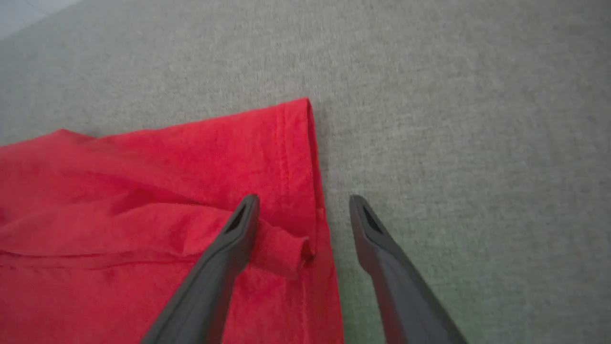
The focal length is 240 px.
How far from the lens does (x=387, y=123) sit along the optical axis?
12.4 centimetres

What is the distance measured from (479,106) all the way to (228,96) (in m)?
0.14

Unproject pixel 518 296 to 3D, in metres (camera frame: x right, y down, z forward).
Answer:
(0.090, 0.053, 0.095)

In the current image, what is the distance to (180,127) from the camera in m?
0.14

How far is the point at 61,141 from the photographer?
0.488 feet

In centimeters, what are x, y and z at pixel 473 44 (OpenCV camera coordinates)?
(9.6, -7.2, 13.0)

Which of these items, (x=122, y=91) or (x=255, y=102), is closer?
(x=255, y=102)

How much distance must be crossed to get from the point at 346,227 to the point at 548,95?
0.12 metres

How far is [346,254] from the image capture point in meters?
0.11

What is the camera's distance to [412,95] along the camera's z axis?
126 millimetres

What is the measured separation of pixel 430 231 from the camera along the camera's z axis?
0.11 m

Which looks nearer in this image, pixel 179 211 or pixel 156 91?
pixel 179 211

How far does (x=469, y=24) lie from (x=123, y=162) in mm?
218

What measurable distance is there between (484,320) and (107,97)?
26.3cm

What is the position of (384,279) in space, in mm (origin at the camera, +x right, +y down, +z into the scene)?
(23, 32, 68)

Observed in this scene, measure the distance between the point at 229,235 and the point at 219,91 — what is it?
106 mm

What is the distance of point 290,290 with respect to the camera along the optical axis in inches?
4.14

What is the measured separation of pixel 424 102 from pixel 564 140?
0.219 feet

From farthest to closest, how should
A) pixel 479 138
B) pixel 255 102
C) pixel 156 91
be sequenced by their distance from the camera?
1. pixel 156 91
2. pixel 255 102
3. pixel 479 138

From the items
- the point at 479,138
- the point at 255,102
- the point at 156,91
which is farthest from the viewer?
the point at 156,91

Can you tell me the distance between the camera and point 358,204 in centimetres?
9.5

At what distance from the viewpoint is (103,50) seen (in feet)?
0.66
